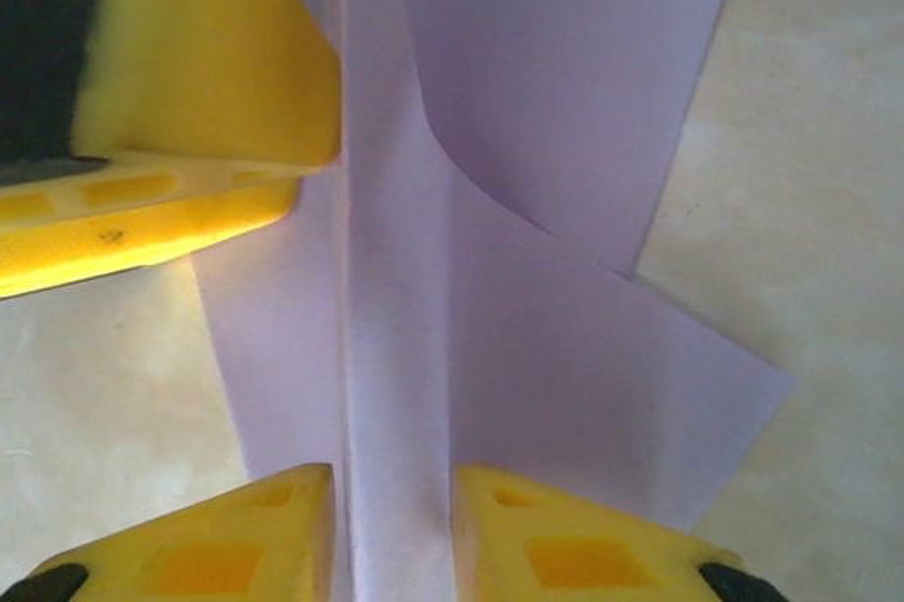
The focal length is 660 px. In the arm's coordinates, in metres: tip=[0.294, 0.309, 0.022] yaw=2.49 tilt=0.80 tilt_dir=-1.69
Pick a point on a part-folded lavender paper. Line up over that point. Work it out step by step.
Part-folded lavender paper: pixel (444, 312)
Going straight down, the gripper lands at: (426, 487)
Offset right in the image ≈ 0.004 m
Offset up in the image ≈ 0.028 m
Image right, in the arm's axes = (cos(yaw), sin(yaw)) = (cos(2.49), sin(2.49)) = (-0.795, 0.606)
Image up, in the arm's axes = (-sin(yaw), cos(yaw)) = (-0.606, -0.795)
Move = offset right × image right + offset up × image up = 0.004 × (-0.795, 0.606) + 0.028 × (-0.606, -0.795) = (-0.020, -0.020) m
Goal = tip + move = (0.294, 0.309) + (-0.020, -0.020) = (0.274, 0.289) m
Length of the move = √((-0.020)² + (-0.020)²) = 0.028 m
Lined up before moving (within 0.02 m)? 0.028 ≥ 0.02, so no
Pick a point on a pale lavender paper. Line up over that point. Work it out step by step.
Pale lavender paper: pixel (474, 337)
Going straight down, the gripper lands at: (426, 487)
Offset right in the image ≈ 0.009 m
Offset up in the image ≈ 0.023 m
Image right, in the arm's axes = (cos(yaw), sin(yaw)) = (cos(2.49), sin(2.49)) = (-0.795, 0.606)
Image up, in the arm's axes = (-sin(yaw), cos(yaw)) = (-0.606, -0.795)
Move = offset right × image right + offset up × image up = 0.009 × (-0.795, 0.606) + 0.023 × (-0.606, -0.795) = (-0.021, -0.013) m
Goal = tip + move = (0.294, 0.309) + (-0.021, -0.013) = (0.273, 0.296) m
Length of the move = √((-0.021)² + (-0.013)²) = 0.025 m
Lined up before moving (within 0.02 m)? 0.025 ≥ 0.02, so no
